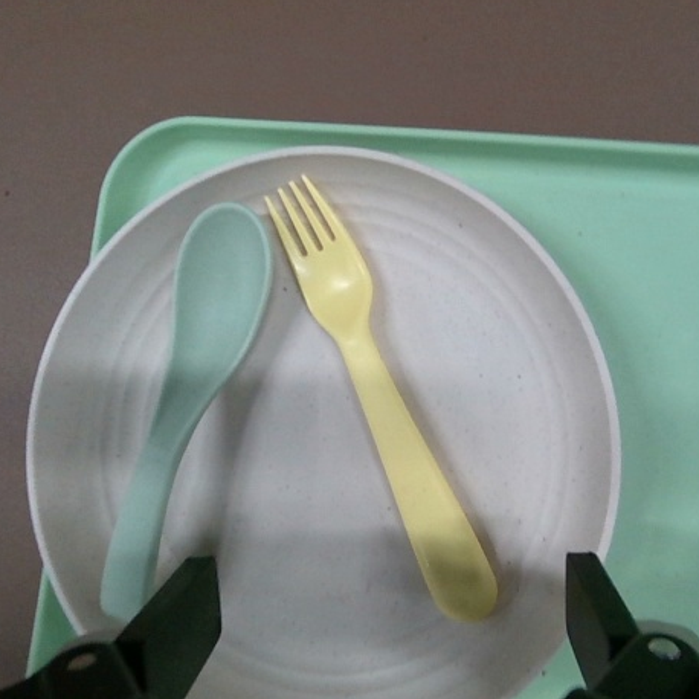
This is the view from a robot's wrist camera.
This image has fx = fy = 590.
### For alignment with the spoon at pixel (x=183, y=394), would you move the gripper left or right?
Left

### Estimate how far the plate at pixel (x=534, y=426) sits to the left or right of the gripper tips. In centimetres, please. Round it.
Right: 5 cm

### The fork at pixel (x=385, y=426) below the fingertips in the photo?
No

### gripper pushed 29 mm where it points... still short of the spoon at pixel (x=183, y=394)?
Yes

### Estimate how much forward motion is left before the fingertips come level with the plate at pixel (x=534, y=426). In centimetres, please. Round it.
4 cm

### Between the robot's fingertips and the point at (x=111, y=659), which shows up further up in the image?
The robot's fingertips

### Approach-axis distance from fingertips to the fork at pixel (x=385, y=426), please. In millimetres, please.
40 mm

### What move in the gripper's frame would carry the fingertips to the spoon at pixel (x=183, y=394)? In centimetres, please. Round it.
Left: 7 cm / up: 4 cm / forward: 4 cm

